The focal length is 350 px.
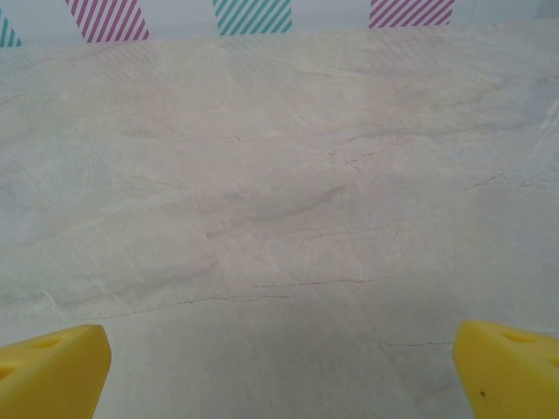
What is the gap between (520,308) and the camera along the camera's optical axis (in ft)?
0.55

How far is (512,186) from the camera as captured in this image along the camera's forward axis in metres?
0.22

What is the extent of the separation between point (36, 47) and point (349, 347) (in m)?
0.51

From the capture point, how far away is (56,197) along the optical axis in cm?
24.6

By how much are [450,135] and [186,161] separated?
196 millimetres

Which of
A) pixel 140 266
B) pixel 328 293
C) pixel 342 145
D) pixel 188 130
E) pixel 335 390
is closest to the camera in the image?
pixel 335 390

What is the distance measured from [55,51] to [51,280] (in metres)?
0.35

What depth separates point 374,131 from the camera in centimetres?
26.3

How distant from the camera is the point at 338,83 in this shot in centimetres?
31.2

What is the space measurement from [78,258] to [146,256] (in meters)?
0.04

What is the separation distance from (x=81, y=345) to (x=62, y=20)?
47.6cm

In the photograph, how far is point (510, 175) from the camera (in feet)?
0.73

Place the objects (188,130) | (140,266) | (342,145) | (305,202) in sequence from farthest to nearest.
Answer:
(188,130), (342,145), (305,202), (140,266)

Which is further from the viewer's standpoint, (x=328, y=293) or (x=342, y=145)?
(x=342, y=145)

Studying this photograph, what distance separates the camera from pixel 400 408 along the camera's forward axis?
144 millimetres

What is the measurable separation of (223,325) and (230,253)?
0.04 m

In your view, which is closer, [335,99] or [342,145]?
[342,145]

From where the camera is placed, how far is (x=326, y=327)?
0.554 ft

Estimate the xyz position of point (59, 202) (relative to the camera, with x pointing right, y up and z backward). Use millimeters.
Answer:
(-157, 5, -243)

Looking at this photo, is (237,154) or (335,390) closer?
(335,390)

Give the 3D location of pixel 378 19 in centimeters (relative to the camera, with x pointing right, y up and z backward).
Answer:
(11.1, 21.4, -38.9)

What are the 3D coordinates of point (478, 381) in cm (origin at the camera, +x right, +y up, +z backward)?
(4.8, -4.2, -8.4)

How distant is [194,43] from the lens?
1.292 feet
